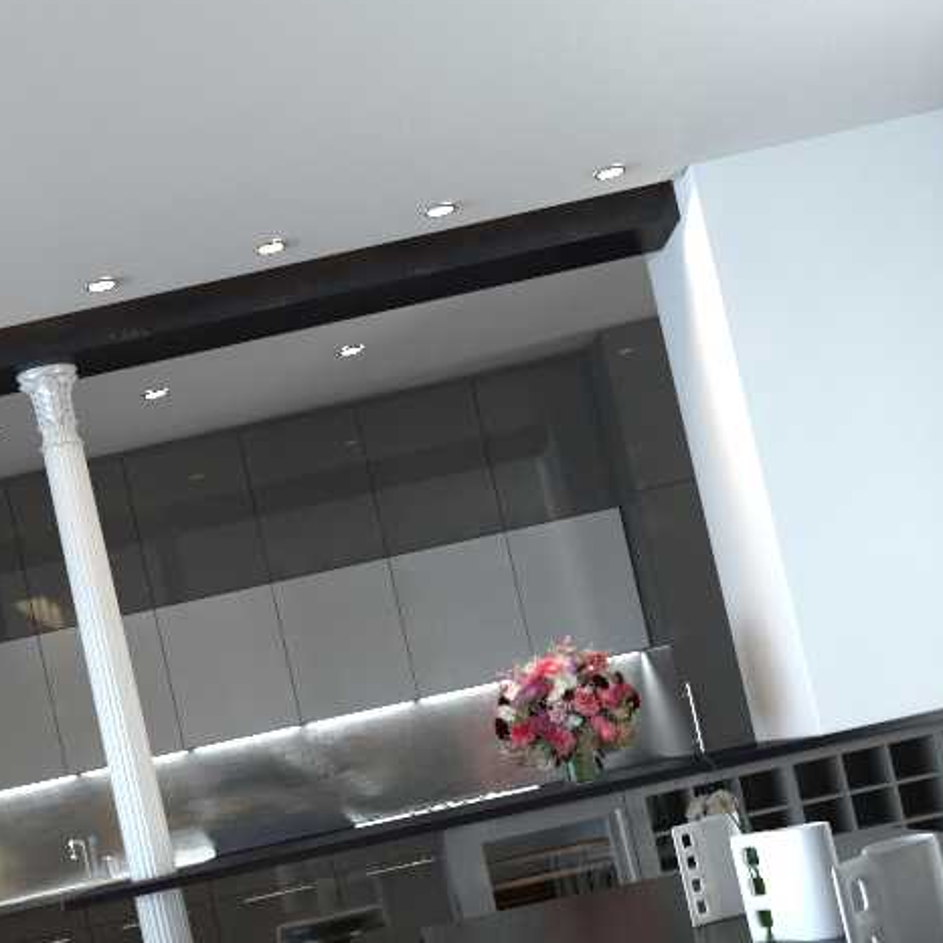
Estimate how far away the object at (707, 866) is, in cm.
335.4
